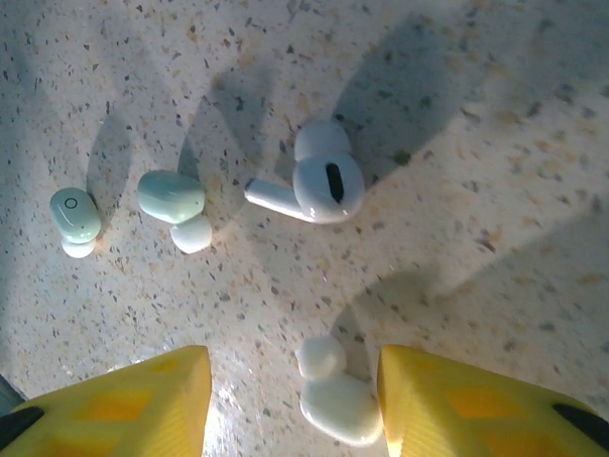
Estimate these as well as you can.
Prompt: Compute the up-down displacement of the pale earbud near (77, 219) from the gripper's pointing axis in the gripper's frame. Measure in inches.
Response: 0.3 inches up

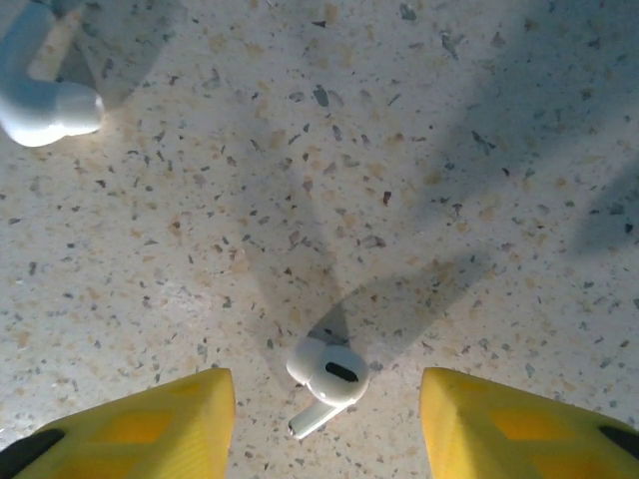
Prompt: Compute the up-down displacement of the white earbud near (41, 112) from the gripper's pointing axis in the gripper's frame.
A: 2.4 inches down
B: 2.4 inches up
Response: B

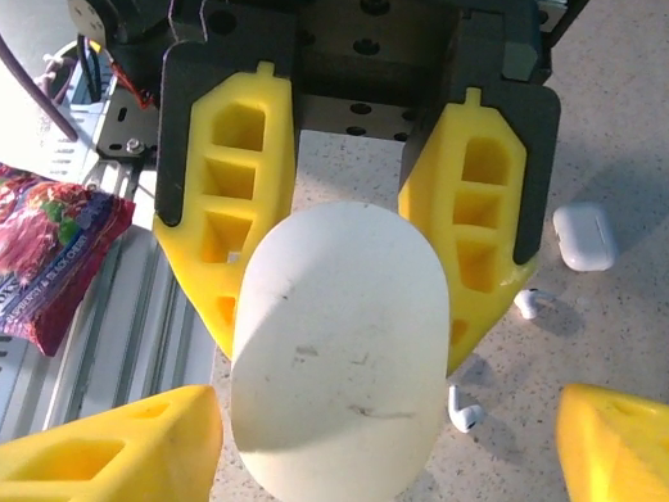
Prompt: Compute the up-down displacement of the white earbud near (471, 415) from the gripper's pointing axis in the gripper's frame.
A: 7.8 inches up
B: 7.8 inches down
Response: B

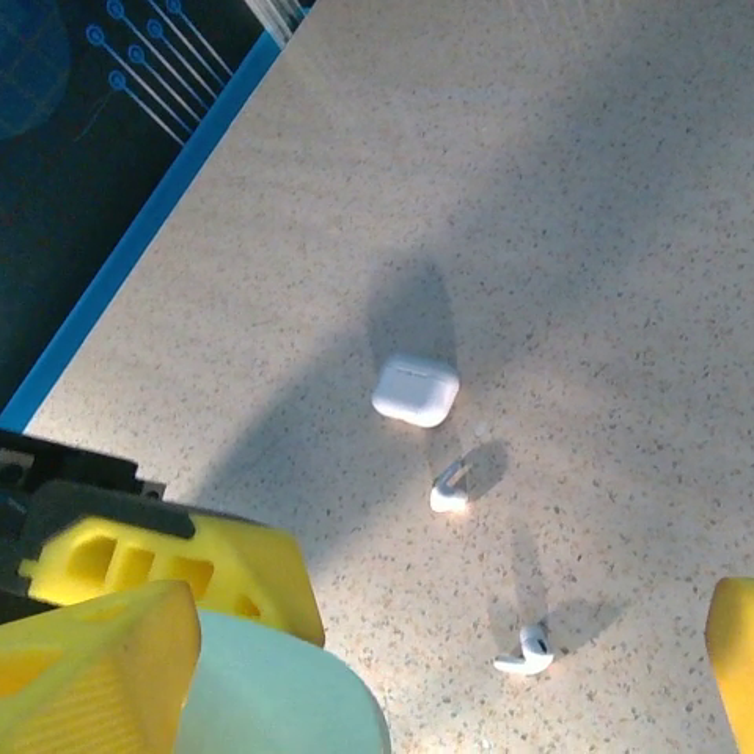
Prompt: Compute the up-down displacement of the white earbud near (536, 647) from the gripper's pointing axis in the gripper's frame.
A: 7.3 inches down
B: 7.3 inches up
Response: A

